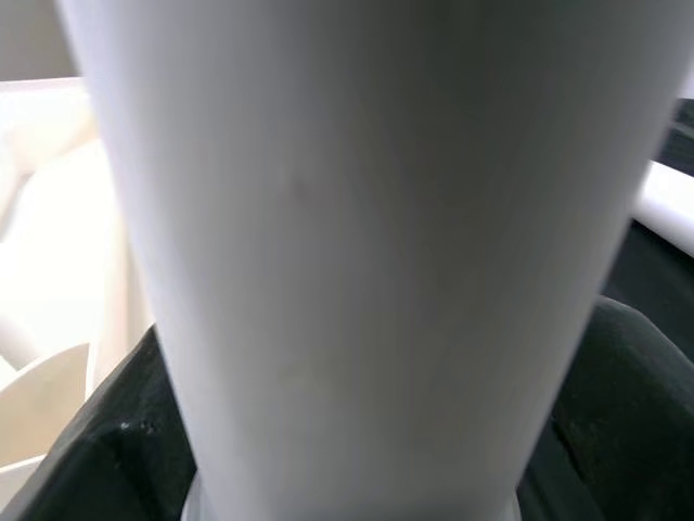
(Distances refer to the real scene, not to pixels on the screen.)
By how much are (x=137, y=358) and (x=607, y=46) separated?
73 millimetres

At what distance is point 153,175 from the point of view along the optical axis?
0.049 metres

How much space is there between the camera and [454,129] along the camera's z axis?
0.040m

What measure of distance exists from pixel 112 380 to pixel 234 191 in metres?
0.040

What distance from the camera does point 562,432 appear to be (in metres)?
0.065

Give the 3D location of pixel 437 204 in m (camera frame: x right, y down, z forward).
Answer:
(0.009, -0.005, 0.045)

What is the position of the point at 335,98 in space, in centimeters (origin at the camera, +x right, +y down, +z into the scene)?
(-0.1, -1.4, 3.8)

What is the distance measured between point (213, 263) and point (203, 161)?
12mm

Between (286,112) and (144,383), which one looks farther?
(144,383)

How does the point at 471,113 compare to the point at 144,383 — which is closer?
the point at 471,113

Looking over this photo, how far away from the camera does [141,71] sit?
0.044 m

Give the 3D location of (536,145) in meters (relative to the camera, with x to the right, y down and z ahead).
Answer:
(0.019, -0.011, 0.043)

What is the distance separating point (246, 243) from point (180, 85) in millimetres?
17

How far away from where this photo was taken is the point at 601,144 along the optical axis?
0.240 ft

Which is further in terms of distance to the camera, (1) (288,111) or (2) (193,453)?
(2) (193,453)

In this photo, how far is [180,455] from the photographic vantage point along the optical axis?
61mm

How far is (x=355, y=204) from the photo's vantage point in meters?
0.043

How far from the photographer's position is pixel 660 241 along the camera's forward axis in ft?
0.821

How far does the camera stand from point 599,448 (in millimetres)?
62
